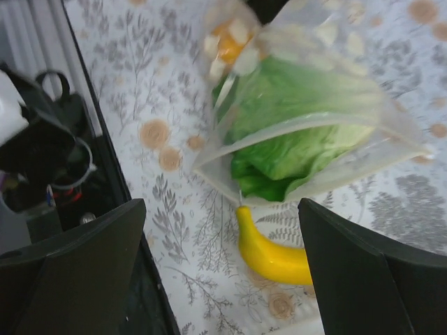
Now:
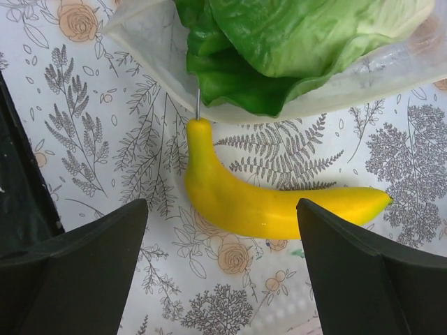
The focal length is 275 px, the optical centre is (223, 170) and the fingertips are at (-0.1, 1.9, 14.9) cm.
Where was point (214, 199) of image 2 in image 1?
[259, 256]
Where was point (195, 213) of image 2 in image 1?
[248, 271]
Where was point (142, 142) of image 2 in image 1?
[209, 225]
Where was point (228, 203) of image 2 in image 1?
[267, 259]
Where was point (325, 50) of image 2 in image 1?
[306, 161]
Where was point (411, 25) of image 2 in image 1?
[362, 137]
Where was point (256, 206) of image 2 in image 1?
[287, 259]
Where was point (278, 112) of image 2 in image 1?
[283, 199]
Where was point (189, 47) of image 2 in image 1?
[232, 168]
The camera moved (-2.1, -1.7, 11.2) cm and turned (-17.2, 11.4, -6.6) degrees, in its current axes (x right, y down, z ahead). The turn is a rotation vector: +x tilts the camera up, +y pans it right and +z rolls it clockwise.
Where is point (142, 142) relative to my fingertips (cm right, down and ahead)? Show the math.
Match in image 1: (209, 225)
Lens distortion: small
Without the rotation = (209, 225) rotated by (17.2, -11.4, 6.6) degrees = (152, 137)
Disparity in x = 152 - 142 = 10 px
Pixels from centre = 152 - 223 = -71 px
Depth = (focal length * move right - pixels from centre * move ahead) / disparity = (275 * (-2.1) - (-71) * 11.2) / 10 = (-577.5 - (-795.2)) / 10 = 217.7 / 10 = 21.8 cm
Right of the camera = (x - centre x) * depth / focal length = (142 - 223) * 21.8 / 275 = -6.4 cm
Down from the camera = (y - centre y) * depth / focal length = (142 - 170) * 21.8 / 275 = -2.2 cm
Offset = (right, down, depth) - fingertips = (-6.4, -2.2, 21.8) - (-0.1, 1.9, 14.9) = (-6.3, -4.1, 6.9) cm
If I closed now, would that point be between the fingertips? no
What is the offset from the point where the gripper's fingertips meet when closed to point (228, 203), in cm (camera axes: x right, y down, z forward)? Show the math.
Match in image 1: (267, 259)
Lens distortion: small
Without the rotation = (267, 259) rotated by (17.2, -11.4, 6.6) degrees = (206, 174)
Disparity in y = 174 - 203 = -29 px
Pixels from centre = 174 - 170 = 4 px
Depth = (focal length * move down - pixels from centre * move ahead) / disparity = (275 * (-1.7) - 4 * 11.2) / (-29) = (-467.5 - 44.8) / (-29) = -512.3 / (-29) = 17.7 cm
Right of the camera = (x - centre x) * depth / focal length = (228 - 223) * 17.7 / 275 = 0.3 cm
Down from the camera = (y - centre y) * depth / focal length = (203 - 170) * 17.7 / 275 = 2.1 cm
Offset = (right, down, depth) - fingertips = (0.3, 2.1, 17.7) - (-0.1, 1.9, 14.9) = (0.4, 0.2, 2.8) cm
If I closed now, would that point be between the fingertips? no
